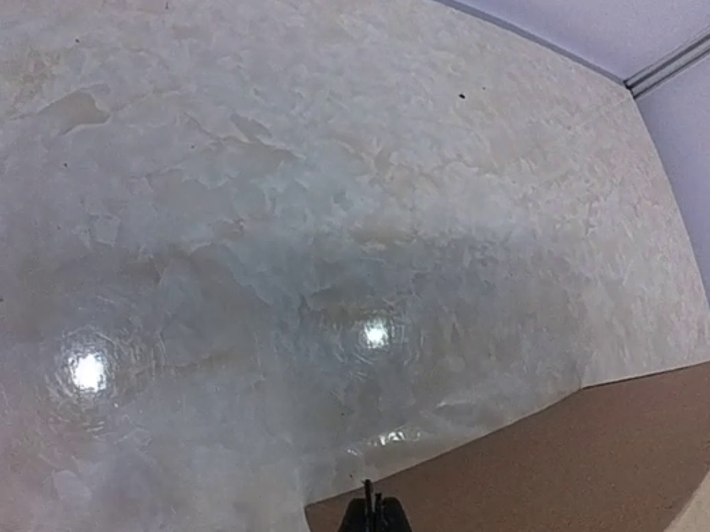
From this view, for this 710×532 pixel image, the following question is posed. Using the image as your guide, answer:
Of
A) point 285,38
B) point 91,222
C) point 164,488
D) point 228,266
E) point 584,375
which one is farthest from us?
point 584,375

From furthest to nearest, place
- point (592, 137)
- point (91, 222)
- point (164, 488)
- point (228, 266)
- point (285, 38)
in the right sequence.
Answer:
point (592, 137)
point (285, 38)
point (228, 266)
point (91, 222)
point (164, 488)

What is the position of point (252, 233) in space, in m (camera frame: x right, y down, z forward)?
(-0.059, -0.019, 0.271)

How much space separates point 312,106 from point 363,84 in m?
0.057

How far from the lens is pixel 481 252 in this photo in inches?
14.06

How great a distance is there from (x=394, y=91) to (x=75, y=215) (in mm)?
259

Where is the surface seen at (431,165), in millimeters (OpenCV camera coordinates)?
(59, -77, 361)

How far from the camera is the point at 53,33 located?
244mm

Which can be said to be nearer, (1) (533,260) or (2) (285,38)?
(2) (285,38)

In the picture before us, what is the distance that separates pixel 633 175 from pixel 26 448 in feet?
2.246

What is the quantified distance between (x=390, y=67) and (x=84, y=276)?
290 mm

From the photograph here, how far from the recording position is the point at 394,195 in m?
0.333

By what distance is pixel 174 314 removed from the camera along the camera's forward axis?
0.234m

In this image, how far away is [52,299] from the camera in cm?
20.5

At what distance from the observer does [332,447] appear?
0.251m

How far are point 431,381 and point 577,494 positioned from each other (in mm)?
154

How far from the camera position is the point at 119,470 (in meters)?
0.195

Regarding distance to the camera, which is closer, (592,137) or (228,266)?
(228,266)

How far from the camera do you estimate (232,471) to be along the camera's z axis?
0.221 meters

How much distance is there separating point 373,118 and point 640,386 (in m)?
0.277

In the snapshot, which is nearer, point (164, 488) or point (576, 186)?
point (164, 488)

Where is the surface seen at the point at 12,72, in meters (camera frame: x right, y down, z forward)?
(-0.208, -0.119, 0.223)

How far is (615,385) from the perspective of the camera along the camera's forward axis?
328 millimetres
